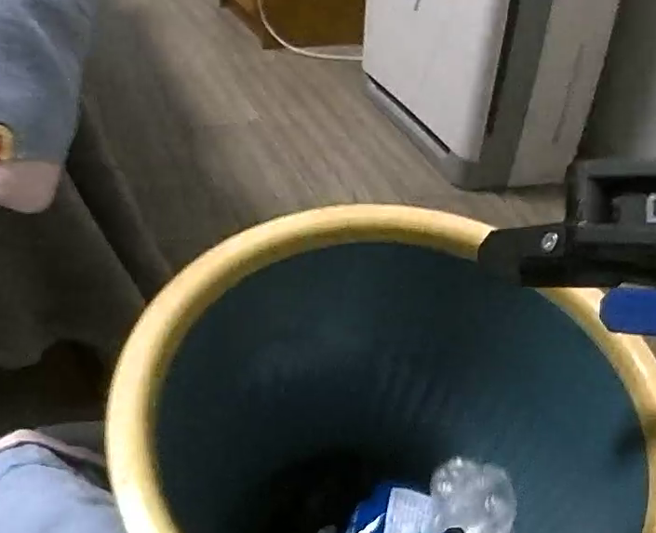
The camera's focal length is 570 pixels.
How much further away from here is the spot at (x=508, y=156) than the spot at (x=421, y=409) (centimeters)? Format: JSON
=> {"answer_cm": 44.3}
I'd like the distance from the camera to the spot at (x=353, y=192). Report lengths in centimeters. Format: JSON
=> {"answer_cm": 82.9}
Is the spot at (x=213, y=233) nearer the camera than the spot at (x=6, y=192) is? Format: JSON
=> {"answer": false}
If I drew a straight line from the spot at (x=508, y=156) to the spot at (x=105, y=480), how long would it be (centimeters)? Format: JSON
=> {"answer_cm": 76.4}
